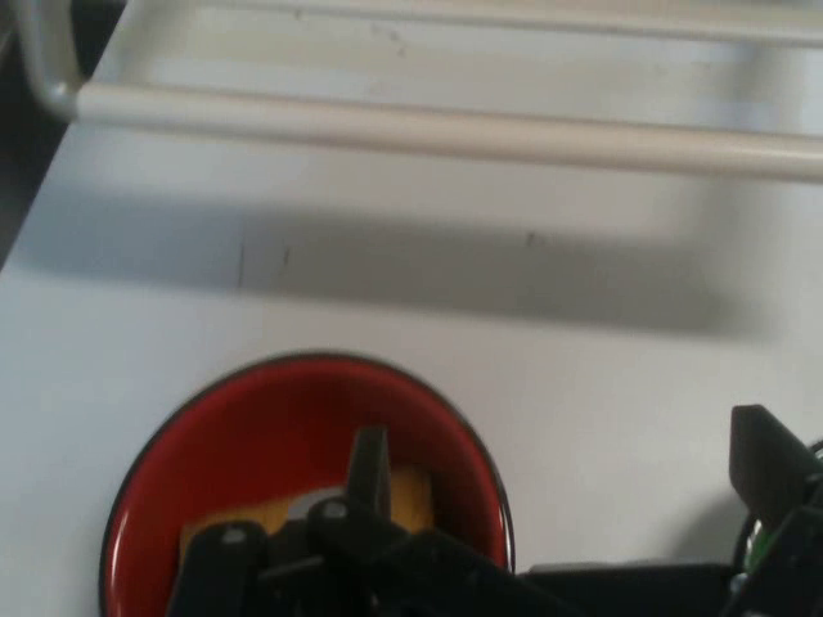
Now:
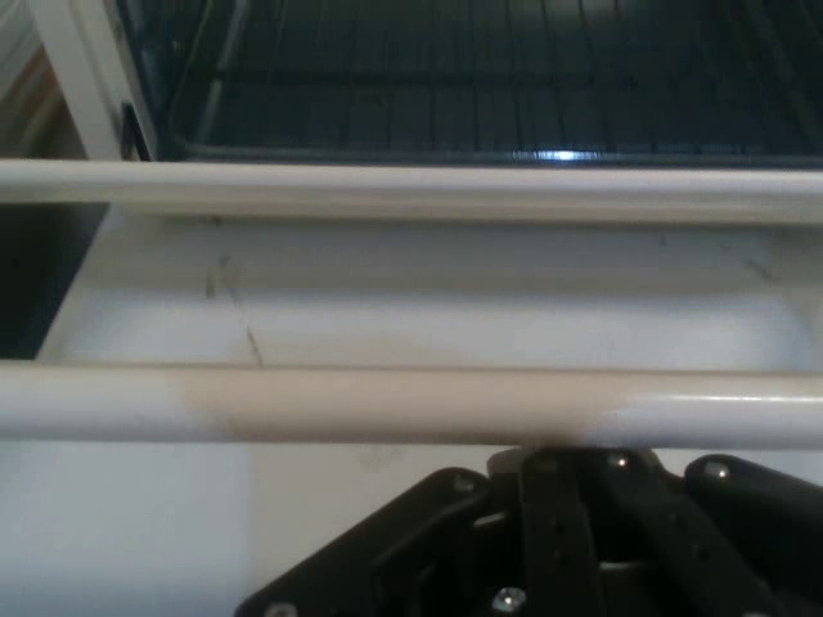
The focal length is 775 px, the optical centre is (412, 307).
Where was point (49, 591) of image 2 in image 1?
[137, 157]
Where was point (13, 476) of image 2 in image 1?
[109, 79]
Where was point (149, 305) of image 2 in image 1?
out of view
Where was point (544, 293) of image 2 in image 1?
out of view
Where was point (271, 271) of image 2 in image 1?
out of view
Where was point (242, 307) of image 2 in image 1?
out of view
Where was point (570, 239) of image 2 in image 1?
out of view
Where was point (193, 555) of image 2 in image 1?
[239, 144]
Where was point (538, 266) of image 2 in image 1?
out of view
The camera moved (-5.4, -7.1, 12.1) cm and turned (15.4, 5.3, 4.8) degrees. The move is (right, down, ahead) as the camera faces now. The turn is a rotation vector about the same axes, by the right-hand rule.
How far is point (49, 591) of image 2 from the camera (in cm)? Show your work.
In image 1: (137, 157)
Lens distortion: small
With the camera's turn undone = (137, 157) rotated by (-15.4, -5.3, -4.8) degrees = (54, 393)
Shift in y = 393 - 591 = -198 px
Pixels from centre = 393 - 307 = 86 px
Depth = (focal length * move down - pixels from centre * move ahead) / shift = (775 * (-7.1) - 86 * 12.1) / (-198) = (-5502.5 - 1040.6) / (-198) = -6543.1 / (-198) = 33.0 cm
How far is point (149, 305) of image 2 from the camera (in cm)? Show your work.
In image 1: out of view, so can't triangulate
Depth: about 43.4 cm
